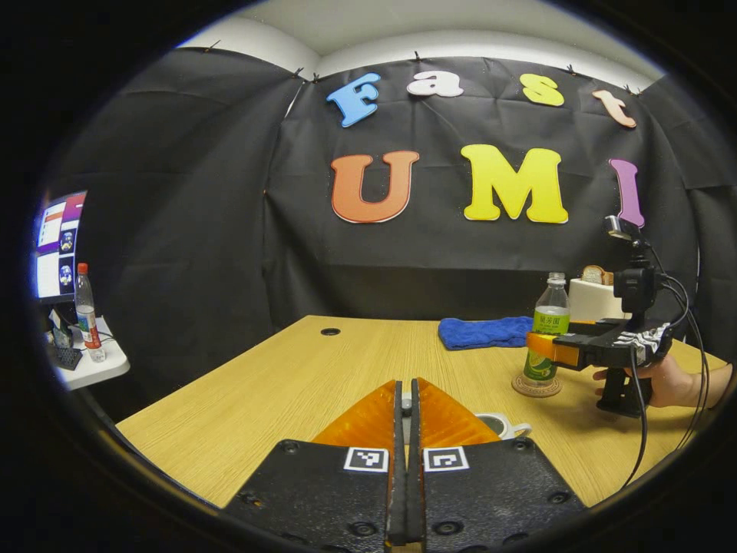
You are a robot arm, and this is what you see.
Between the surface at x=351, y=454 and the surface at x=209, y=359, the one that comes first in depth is the surface at x=351, y=454.
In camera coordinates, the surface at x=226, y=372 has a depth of 35.6cm.
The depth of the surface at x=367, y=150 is 80.4cm.
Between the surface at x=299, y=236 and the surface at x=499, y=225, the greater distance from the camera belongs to the surface at x=299, y=236.
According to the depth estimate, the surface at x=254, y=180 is 81.8cm from the camera.
